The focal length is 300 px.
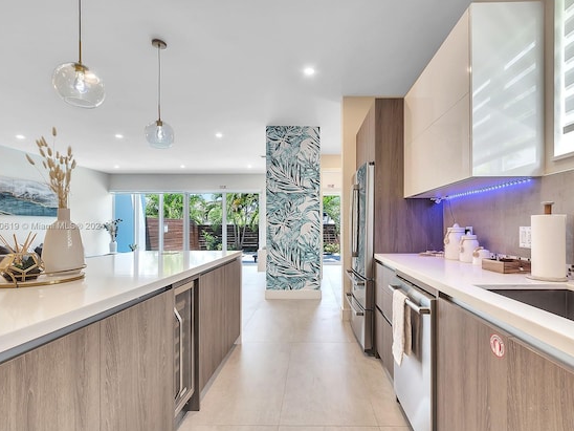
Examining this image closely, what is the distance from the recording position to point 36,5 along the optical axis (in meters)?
2.38

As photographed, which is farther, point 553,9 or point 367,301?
point 367,301

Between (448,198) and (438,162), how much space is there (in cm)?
74

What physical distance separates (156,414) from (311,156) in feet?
13.4

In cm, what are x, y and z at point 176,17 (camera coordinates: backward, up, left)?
(-246, 155, 86)

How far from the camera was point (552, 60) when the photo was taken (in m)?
1.37

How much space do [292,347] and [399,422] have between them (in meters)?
1.24

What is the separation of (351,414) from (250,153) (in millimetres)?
5852

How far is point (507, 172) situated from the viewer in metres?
1.43

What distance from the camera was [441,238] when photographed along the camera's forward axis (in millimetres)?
2520

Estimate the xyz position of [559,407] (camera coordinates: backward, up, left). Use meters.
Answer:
(-0.61, -0.43, -0.61)

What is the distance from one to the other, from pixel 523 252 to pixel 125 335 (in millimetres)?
1944

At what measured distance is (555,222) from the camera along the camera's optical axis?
3.91 ft

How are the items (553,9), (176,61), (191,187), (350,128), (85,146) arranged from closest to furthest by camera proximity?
(553,9) → (176,61) → (350,128) → (85,146) → (191,187)

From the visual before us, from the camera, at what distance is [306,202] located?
4809mm

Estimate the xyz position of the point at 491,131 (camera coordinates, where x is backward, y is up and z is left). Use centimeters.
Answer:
(-144, 42, -103)

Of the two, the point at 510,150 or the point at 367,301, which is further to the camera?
the point at 367,301

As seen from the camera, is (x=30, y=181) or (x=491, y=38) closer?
(x=491, y=38)

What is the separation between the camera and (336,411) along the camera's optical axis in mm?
1739

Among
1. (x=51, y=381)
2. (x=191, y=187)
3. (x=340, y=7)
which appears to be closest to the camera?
(x=51, y=381)

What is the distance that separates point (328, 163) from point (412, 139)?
14.9 feet

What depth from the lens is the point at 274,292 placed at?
15.5 feet

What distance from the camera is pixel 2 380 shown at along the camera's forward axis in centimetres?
70
